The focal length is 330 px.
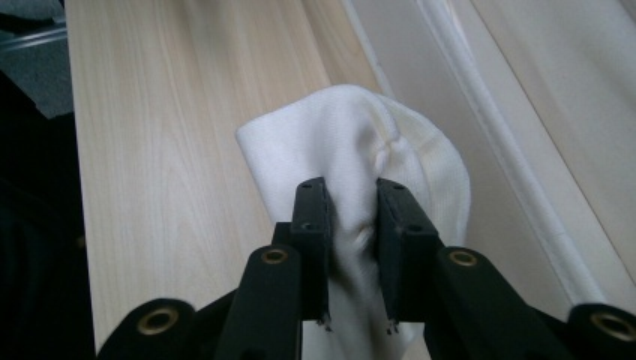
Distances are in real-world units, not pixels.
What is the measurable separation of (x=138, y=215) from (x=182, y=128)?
74 mm

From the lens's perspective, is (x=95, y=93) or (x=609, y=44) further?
(x=95, y=93)

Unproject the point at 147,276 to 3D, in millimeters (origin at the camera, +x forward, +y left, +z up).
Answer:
(222, 116, -66)

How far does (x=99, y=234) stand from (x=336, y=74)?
0.712 ft

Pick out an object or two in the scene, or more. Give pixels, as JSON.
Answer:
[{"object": "sock", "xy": [353, 150]}]

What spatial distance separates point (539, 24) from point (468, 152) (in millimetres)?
129

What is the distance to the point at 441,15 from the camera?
157mm

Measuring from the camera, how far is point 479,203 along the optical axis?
0.171 m

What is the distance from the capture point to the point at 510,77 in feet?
0.831

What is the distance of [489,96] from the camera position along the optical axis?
143 millimetres

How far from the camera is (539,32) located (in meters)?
0.220

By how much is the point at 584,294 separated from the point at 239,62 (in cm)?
26.8

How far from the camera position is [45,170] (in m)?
0.345

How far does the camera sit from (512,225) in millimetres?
146

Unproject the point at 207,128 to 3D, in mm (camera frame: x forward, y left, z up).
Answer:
(257, 86, 42)

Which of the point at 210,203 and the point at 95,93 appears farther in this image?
the point at 95,93

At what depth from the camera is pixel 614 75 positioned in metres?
0.181
